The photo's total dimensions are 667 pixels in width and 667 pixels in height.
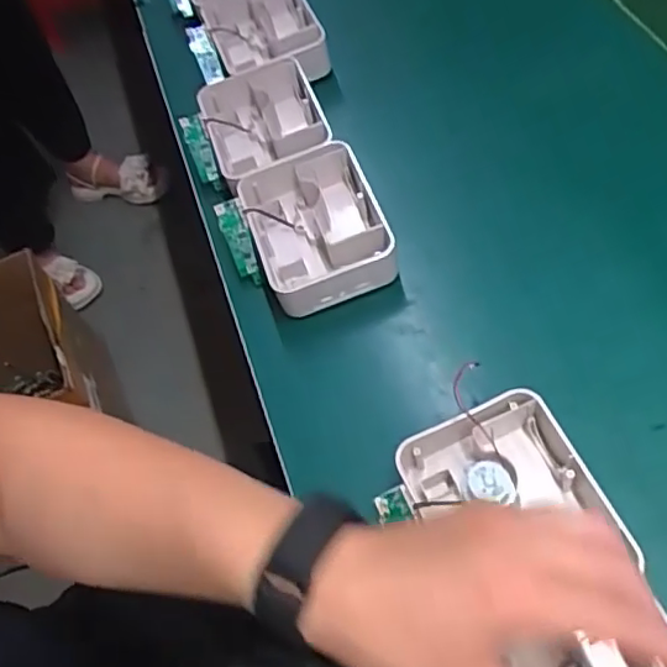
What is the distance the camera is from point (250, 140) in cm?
64.3

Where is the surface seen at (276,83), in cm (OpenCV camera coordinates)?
(-5.3, -23.1, 64.2)

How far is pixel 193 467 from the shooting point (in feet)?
1.19

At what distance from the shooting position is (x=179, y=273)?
5.407ft

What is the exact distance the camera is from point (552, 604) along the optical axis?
27.0 centimetres

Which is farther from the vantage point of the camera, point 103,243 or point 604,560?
point 103,243

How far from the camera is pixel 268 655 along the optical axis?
321 millimetres

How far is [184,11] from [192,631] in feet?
2.04

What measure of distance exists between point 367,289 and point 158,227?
118.8 centimetres

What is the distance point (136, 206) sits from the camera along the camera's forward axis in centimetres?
163.1

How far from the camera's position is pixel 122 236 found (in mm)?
1643

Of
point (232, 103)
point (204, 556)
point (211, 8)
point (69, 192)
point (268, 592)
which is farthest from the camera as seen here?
point (69, 192)

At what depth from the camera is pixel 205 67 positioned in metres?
0.69

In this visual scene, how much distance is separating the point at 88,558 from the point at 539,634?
9.09 inches

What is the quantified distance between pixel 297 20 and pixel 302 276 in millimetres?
307

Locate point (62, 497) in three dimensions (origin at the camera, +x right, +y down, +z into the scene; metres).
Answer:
(-0.142, 0.086, 0.363)

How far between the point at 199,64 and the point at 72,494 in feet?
1.57

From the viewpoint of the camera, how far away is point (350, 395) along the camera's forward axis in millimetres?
611

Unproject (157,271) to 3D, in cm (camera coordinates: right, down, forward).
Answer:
(-41.9, -14.9, 165.5)

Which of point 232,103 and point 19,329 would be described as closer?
point 232,103

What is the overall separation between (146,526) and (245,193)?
0.31 m

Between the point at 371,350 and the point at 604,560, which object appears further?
the point at 371,350

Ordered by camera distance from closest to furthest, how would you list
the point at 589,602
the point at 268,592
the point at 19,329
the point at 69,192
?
the point at 589,602 < the point at 268,592 < the point at 19,329 < the point at 69,192
